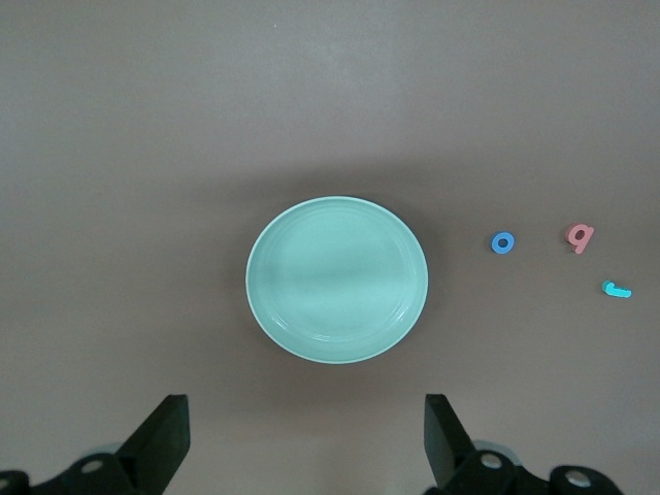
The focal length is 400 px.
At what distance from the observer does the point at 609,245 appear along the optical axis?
1.476 ft

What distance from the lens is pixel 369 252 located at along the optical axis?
17.51 inches

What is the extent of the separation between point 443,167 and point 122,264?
0.372 meters

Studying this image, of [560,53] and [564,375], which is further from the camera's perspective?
[564,375]

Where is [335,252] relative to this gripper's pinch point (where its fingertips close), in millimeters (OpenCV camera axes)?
(13, -62, 281)

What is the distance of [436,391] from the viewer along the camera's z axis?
51.0 cm

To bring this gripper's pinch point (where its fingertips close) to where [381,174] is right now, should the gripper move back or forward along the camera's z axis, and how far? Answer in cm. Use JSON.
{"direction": "forward", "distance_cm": 25.8}

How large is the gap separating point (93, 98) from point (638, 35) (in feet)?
1.757

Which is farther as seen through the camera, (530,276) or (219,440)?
(219,440)

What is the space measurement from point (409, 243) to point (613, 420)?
1.271ft

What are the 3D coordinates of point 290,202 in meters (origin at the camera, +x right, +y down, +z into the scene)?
(-0.046, -0.053, 0.431)

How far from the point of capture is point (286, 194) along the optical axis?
0.428m

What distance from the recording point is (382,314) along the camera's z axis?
466 mm

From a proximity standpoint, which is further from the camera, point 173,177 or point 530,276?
point 530,276

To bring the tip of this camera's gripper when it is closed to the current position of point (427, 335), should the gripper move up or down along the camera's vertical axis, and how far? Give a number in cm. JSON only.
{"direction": "down", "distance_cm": 3.9}

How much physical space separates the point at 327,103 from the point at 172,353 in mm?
344

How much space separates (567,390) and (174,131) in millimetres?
564

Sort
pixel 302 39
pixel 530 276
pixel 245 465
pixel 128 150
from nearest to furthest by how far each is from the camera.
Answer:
1. pixel 302 39
2. pixel 128 150
3. pixel 530 276
4. pixel 245 465

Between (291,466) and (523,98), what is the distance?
535mm

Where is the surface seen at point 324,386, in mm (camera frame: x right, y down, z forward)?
(-11, 170, 506)

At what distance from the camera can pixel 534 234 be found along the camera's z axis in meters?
0.445

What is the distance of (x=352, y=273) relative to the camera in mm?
453

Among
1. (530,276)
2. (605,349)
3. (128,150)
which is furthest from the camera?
(605,349)

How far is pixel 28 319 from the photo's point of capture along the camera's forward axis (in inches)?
18.49

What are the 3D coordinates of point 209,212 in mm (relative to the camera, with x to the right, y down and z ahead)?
(-134, -42, 433)

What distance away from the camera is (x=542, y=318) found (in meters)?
0.479

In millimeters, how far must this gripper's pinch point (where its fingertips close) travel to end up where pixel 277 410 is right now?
386
